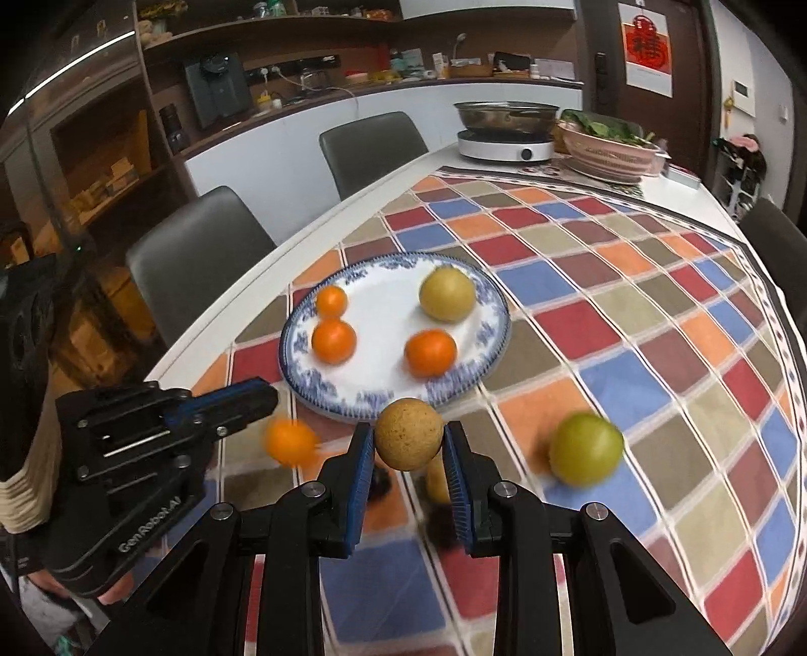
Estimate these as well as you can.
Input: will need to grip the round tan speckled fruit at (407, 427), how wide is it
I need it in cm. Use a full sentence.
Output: A gripper closing on the round tan speckled fruit at (407, 427) needs an opening of about 2.5 centimetres.
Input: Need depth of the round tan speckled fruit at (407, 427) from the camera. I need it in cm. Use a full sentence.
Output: From where the picture was taken, the round tan speckled fruit at (407, 427) is about 10.7 centimetres away.
